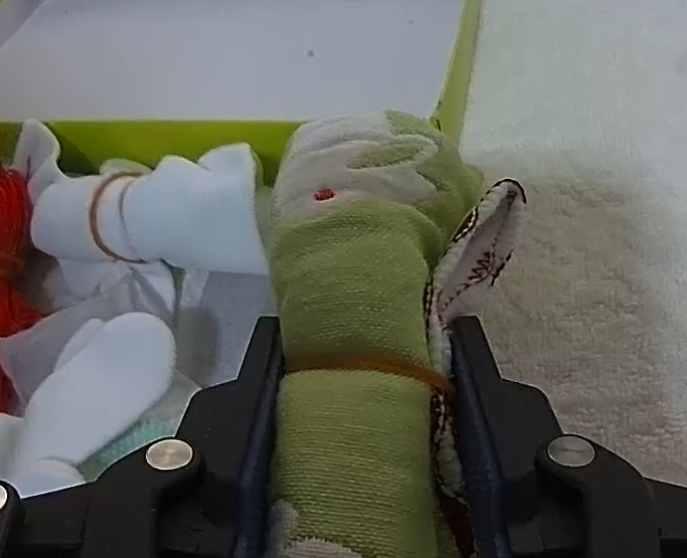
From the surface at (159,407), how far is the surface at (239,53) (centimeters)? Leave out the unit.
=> 16.4
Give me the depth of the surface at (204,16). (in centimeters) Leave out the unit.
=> 26.8
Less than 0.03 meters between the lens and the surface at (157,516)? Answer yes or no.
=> no
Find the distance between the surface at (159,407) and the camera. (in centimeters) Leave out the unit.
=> 13.5
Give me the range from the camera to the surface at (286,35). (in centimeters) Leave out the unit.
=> 24.4
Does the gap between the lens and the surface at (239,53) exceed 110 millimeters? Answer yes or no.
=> yes
